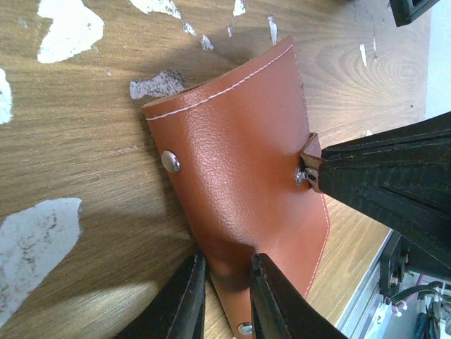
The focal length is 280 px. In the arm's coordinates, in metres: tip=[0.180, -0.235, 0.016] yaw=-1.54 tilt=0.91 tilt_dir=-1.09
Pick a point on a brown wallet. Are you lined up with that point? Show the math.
Brown wallet: pixel (232, 134)
Going straight down, the gripper lands at: (226, 271)
Offset right in the picture ≈ -0.005 m (measured parallel to the ground, though from here the point appears right of the landing spot)
Offset up in the picture ≈ 0.046 m
Picture right, in the arm's axes = (cos(yaw), sin(yaw)) = (cos(-1.54), sin(-1.54)) = (0.031, -1.000)
Picture up, in the arm's axes = (-sin(yaw), cos(yaw)) = (1.000, 0.031)
Move = offset right * picture right + offset up * picture up = -0.005 * (0.031, -1.000) + 0.046 * (1.000, 0.031) = (0.046, 0.006) m
New position = tip + move = (0.180, -0.235) + (0.046, 0.006) = (0.226, -0.229) m
Distance to move = sqrt(0.046^2 + 0.006^2) = 0.046 m
Lined up (within 0.02 m)? 0.046 >= 0.02, so no
